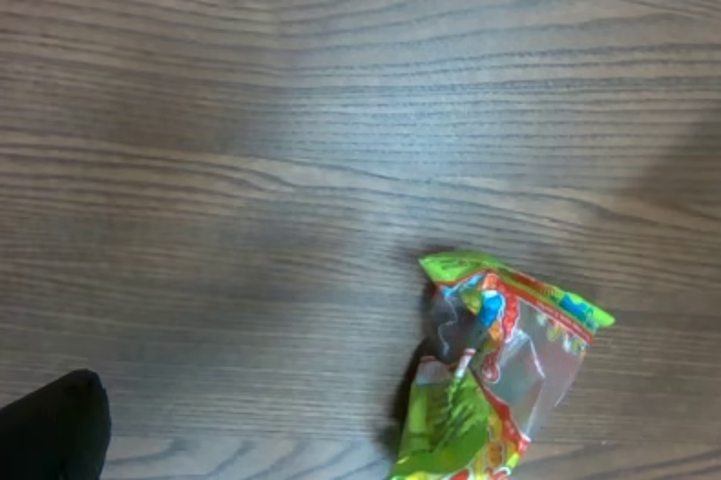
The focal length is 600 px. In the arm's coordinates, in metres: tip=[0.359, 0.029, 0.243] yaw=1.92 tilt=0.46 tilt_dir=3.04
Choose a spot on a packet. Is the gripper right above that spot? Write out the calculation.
Packet: pixel (515, 323)
Spot straight below the gripper: (317, 236)
Gap right in the image ≈ 0.096 m
Gap up in the image ≈ -0.039 m
Image right, in the arm's axes = (cos(yaw), sin(yaw)) = (cos(1.92), sin(1.92)) = (-0.342, 0.940)
Image up, in the arm's axes = (-sin(yaw), cos(yaw)) = (-0.940, -0.342)
Move = gap right × image right + gap up × image up = 0.096 × (-0.342, 0.940) + (-0.039) × (-0.940, -0.342) = (0.004, 0.104) m
Target = tip + move = (0.359, 0.029) + (0.004, 0.104) = (0.363, 0.133) m
Distance to move = √(0.004² + 0.104²) = 0.104 m
Lined up (within 0.02 m)? 0.104 ≥ 0.02, so no
